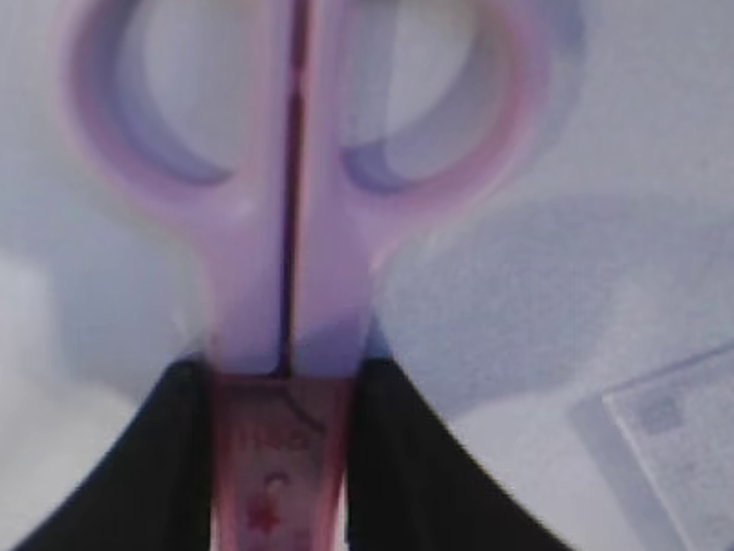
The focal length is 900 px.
1. Say the depth of the pink scissors @ (290, 253). No need to be exact.
roughly 106 mm
2. How far does the camera sit from the point at (392, 156)? No need to be exact.
roughly 102 mm
3. Can you tell how far the point at (412, 207) is from the camera? No need to be exact.
roughly 104 mm
4. Find the depth of the point at (227, 401). No need to be exact.
roughly 111 mm
5. Let me know the depth of the point at (522, 326). No need to be exact.
roughly 118 mm
